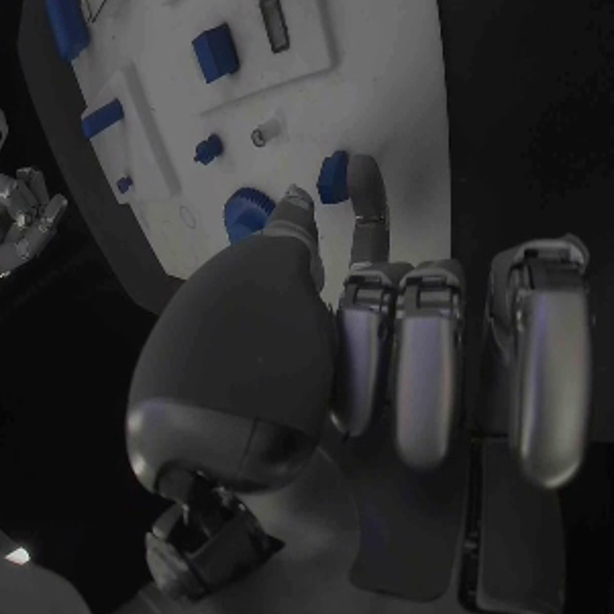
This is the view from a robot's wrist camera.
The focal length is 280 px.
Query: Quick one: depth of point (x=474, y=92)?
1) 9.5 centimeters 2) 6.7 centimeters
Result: 1) 9.5 centimeters
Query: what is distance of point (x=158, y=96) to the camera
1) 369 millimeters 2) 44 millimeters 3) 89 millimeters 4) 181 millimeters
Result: 4) 181 millimeters
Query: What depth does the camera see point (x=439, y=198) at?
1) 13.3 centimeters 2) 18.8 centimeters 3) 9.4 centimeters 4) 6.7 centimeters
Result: 1) 13.3 centimeters
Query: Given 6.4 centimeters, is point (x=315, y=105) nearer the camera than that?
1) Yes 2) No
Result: 2) No
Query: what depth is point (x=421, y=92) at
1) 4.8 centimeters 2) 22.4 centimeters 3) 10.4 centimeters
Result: 3) 10.4 centimeters
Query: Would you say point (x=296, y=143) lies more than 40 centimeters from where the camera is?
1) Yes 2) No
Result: 2) No
